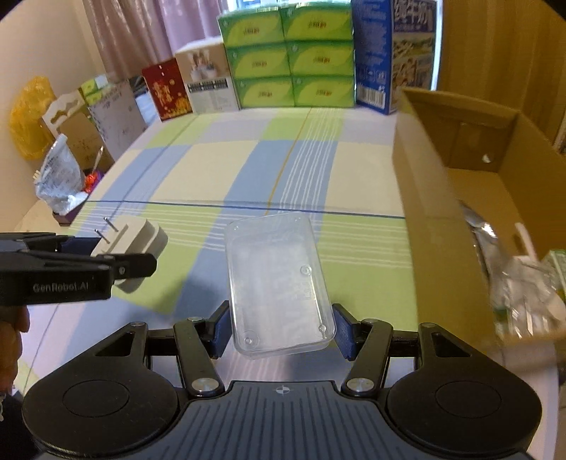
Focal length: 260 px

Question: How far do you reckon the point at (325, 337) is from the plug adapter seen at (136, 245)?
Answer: 157 mm

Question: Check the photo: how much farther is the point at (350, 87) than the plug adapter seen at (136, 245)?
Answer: 284 mm

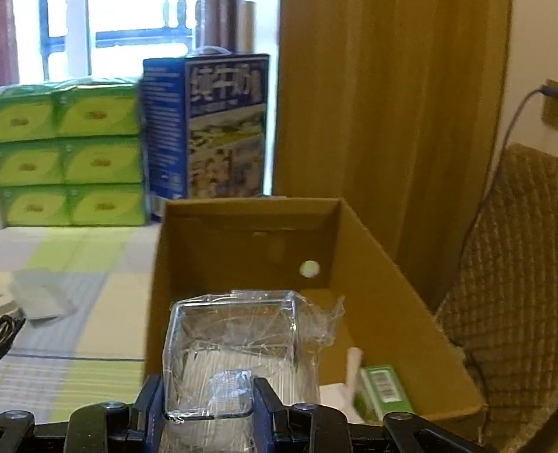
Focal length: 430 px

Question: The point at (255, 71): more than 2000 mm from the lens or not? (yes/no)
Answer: no

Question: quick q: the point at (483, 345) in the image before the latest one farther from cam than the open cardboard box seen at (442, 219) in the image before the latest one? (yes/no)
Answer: no

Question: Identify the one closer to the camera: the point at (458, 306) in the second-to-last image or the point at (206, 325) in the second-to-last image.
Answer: the point at (206, 325) in the second-to-last image

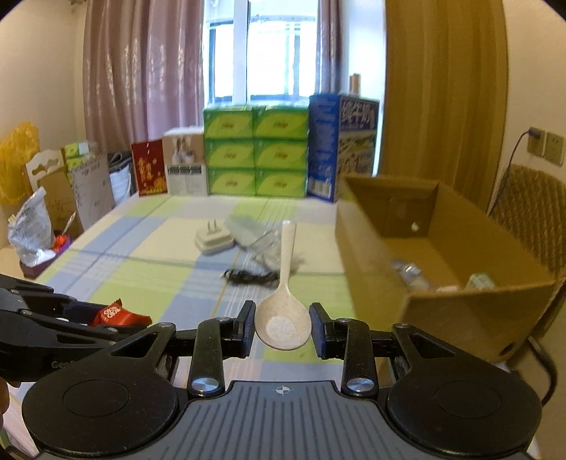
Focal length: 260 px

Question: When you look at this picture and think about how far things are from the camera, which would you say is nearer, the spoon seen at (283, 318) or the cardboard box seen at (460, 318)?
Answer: the spoon

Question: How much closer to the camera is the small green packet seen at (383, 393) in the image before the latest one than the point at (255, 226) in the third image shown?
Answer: 152 mm

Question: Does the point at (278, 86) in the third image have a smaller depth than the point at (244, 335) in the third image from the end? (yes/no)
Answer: no

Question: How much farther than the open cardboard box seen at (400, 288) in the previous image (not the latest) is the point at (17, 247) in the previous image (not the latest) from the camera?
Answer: 247 mm

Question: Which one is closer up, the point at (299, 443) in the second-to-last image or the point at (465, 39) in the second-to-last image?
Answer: the point at (299, 443) in the second-to-last image

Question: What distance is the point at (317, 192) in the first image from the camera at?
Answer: 365 mm

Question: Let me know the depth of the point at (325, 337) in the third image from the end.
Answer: 120 mm

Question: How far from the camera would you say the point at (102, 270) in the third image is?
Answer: 410 mm

